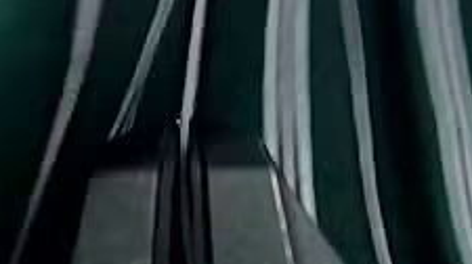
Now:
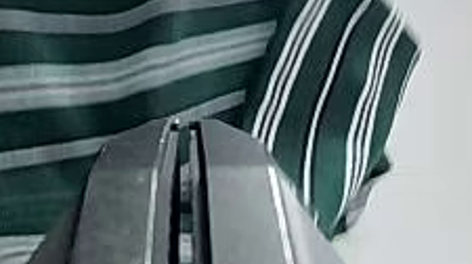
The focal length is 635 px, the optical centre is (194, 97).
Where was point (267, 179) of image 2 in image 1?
on the gripper
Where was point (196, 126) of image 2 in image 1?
on the gripper
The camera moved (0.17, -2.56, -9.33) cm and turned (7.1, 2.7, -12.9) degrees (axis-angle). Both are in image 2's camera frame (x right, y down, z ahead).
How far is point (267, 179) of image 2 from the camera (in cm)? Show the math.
Same point in image 1: it moves with the camera, so can't triangulate
Depth by eye ≈ 7.7 cm
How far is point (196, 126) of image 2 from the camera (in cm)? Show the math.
Same point in image 1: it moves with the camera, so can't triangulate
Depth by eye ≈ 9.2 cm
